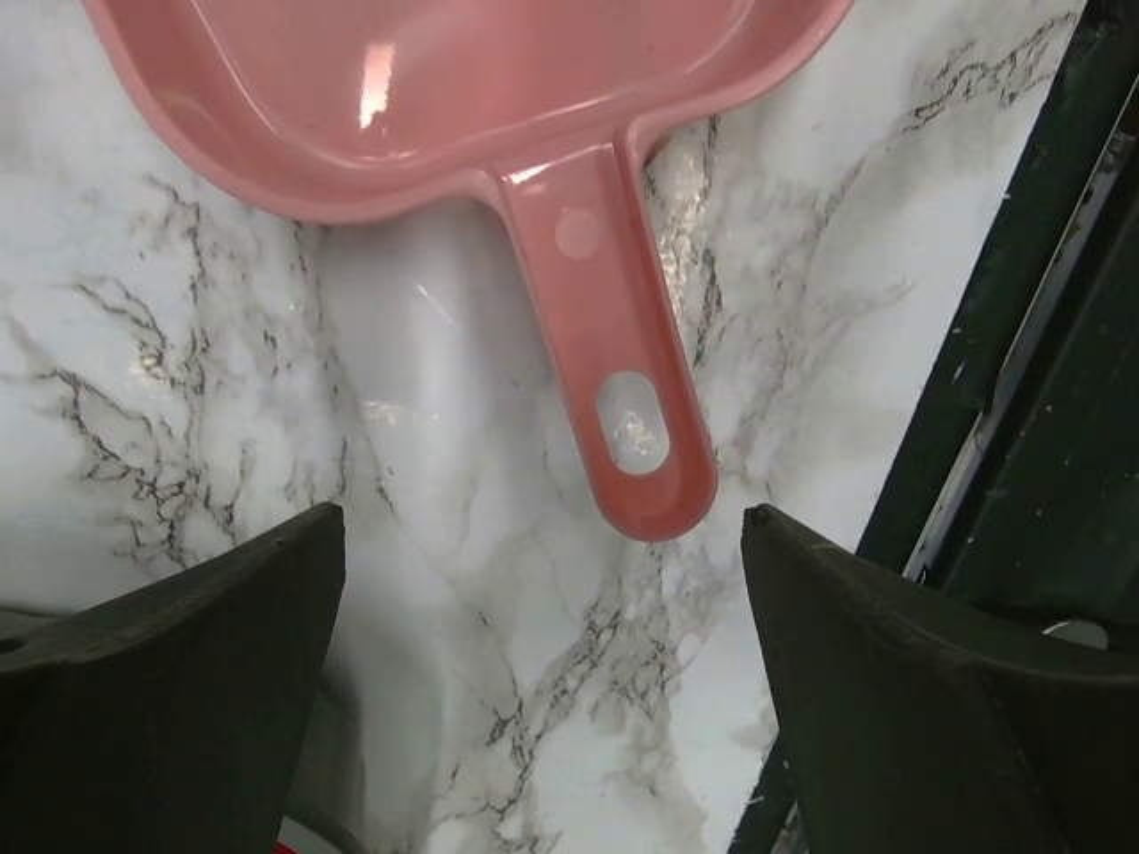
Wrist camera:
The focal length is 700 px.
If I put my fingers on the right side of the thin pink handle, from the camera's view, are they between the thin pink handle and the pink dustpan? No
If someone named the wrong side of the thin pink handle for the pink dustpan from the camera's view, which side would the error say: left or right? Right
